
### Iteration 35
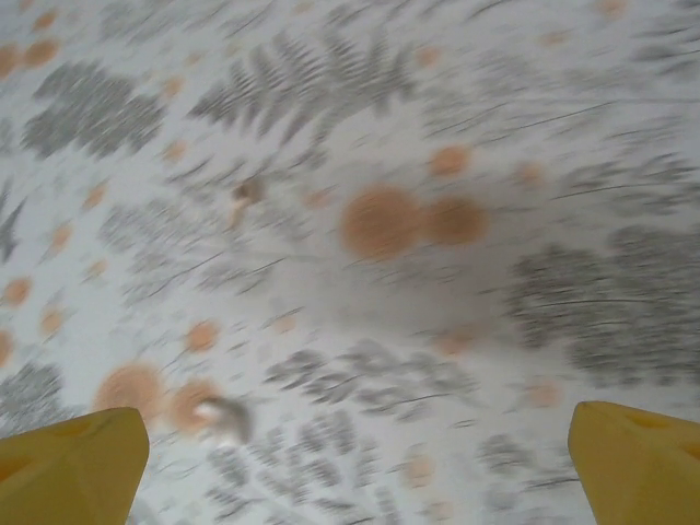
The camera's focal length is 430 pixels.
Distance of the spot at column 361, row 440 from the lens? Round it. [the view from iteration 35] Around 8 in.
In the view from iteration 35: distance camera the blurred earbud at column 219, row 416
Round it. Around 9 in.

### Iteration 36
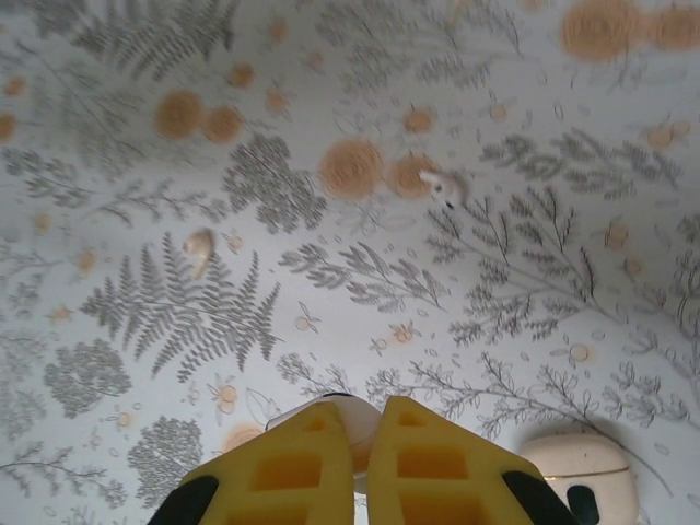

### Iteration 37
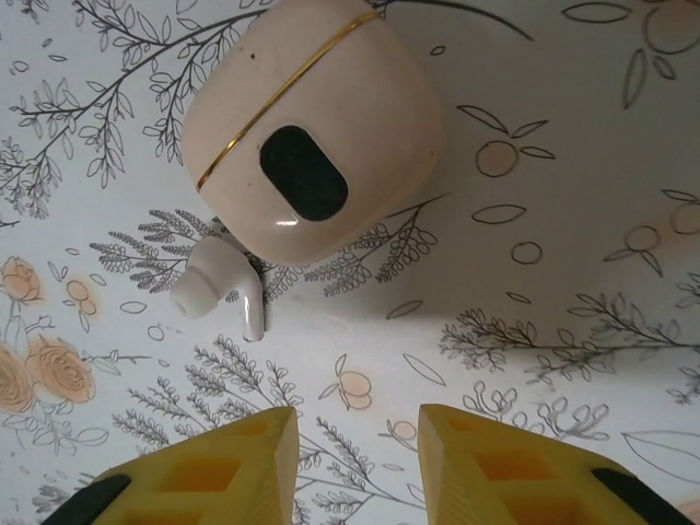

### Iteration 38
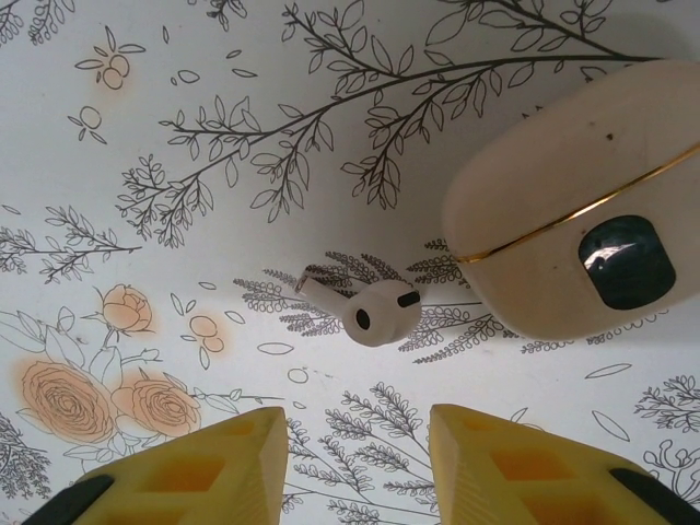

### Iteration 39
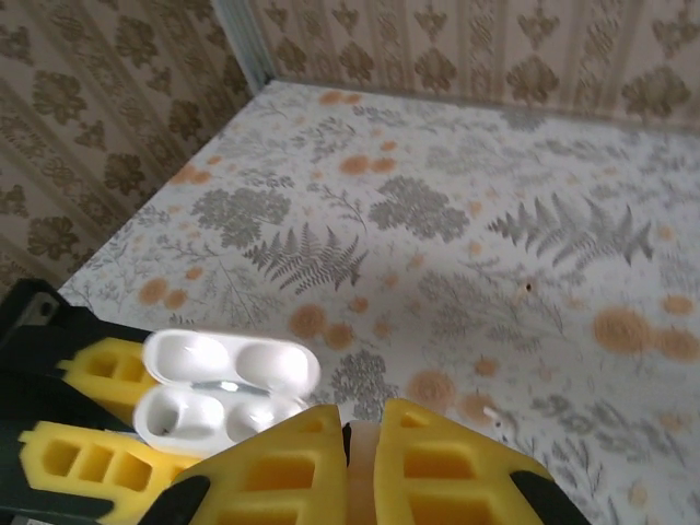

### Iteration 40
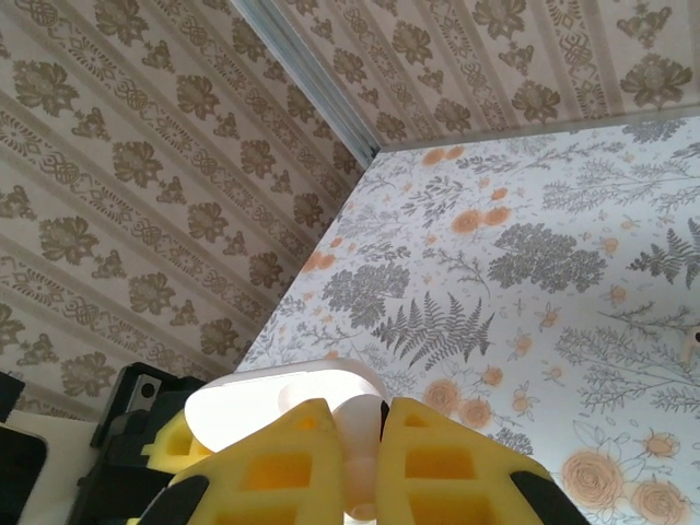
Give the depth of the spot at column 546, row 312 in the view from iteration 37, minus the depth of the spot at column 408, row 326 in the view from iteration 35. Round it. -5 in.
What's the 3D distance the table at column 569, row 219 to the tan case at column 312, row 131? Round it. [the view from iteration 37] Around 2 in.
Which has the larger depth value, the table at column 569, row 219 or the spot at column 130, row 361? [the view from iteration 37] The spot at column 130, row 361.
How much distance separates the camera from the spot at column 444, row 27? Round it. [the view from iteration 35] Around 11 in.
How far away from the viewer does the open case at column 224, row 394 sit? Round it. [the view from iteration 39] Around 6 in.
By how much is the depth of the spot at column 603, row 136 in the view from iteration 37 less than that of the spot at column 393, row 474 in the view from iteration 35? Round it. 5 in.
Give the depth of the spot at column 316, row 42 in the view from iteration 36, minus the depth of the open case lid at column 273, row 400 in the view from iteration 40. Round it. 8 in.
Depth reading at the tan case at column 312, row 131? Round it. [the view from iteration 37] Around 3 in.
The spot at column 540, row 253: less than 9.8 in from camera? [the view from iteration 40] No.
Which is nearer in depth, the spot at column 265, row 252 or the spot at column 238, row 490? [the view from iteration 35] The spot at column 238, row 490.
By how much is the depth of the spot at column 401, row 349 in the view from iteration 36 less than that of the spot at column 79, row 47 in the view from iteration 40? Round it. 12 in.
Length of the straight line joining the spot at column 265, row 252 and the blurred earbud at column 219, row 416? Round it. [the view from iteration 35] Around 4 in.
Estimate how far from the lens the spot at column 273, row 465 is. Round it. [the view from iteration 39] Around 3 in.
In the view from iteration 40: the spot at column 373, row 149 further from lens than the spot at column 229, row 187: Yes.
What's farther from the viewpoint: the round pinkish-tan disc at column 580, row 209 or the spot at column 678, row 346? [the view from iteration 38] The spot at column 678, row 346.
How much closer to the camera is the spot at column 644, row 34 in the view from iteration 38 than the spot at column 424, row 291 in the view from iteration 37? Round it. 1 in.
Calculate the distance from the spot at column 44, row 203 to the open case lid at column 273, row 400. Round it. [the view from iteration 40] Around 24 in.
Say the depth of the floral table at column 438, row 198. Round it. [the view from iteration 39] Around 20 in.
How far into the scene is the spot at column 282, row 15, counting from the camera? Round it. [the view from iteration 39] Around 28 in.
